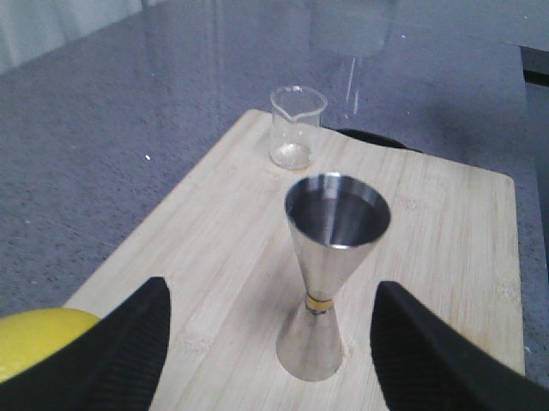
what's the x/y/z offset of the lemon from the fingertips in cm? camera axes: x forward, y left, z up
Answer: (7.2, 10.6, -3.2)
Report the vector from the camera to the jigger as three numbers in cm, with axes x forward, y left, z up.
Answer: (21.0, -3.2, -1.4)
